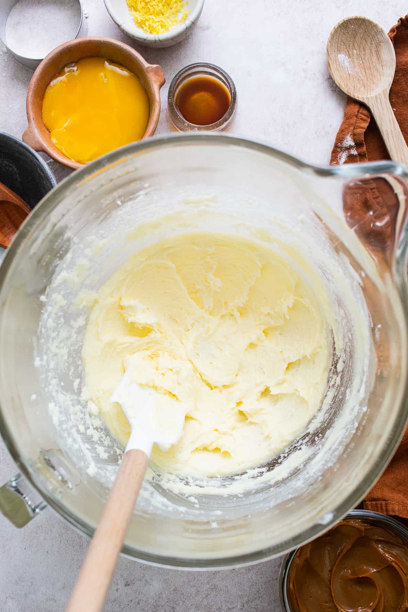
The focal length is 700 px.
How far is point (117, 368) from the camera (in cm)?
48.1
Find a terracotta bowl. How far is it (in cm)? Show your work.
Pixel: (75, 54)
Edges: (27, 116), (143, 59)
Size in the image = √((143 - 27)² + (116 - 59)²) = 129 px
Actual size ≈ 9.4 cm
Depth = focal length · actual size / size in the image = 700 · 9.4 / 129 = 51.0 cm
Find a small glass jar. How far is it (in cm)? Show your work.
Pixel: (201, 73)
Edges: (188, 131), (213, 64)
Size in the image = √((213 - 188)² + (131 - 64)²) = 72 px
Actual size ≈ 5.4 cm
Depth = focal length · actual size / size in the image = 700 · 5.4 / 72 = 52.5 cm
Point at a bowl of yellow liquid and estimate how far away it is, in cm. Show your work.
Pixel: (91, 100)
Edges: (22, 136), (158, 66)
Size in the image = √((158 - 22)² + (136 - 66)²) = 153 px
Actual size ≈ 11.4 cm
Depth = focal length · actual size / size in the image = 700 · 11.4 / 153 = 52.2 cm
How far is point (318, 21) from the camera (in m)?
0.554
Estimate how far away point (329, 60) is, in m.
0.537
